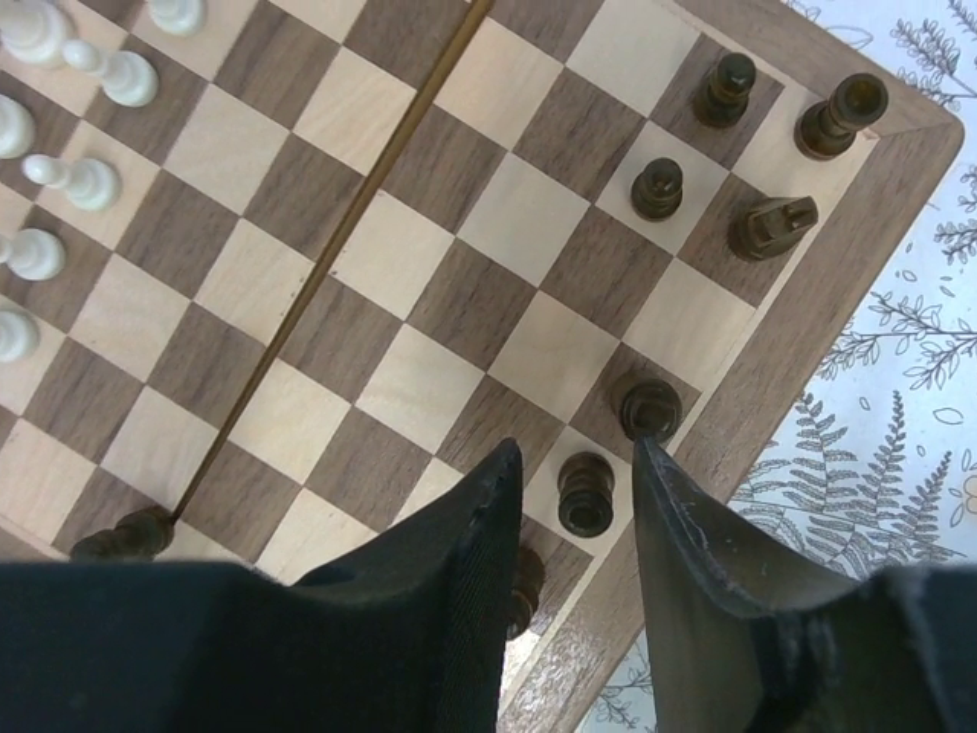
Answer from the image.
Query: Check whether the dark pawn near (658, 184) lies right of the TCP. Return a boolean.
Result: true
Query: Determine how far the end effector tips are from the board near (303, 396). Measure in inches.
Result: 4.1 in
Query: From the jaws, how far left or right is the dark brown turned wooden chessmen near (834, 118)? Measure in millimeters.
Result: right 68 mm
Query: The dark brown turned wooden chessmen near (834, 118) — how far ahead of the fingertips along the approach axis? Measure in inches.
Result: 3.3 in
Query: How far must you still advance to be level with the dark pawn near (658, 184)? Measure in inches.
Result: 2.8 in
